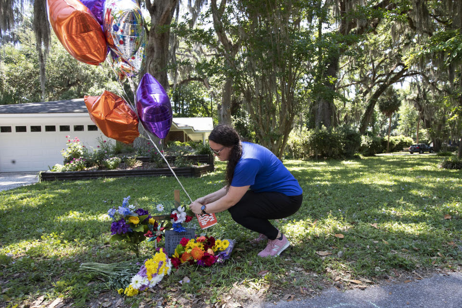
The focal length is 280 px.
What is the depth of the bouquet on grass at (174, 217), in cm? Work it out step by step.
Edge pixels: (153, 217), (193, 217)
Physical span ≈ 36.7 cm
Span in the image = 193 - 153 = 40 px
Depth = focal length * physical span / span in the image = 280 * 36.7 / 40 = 256.9 cm
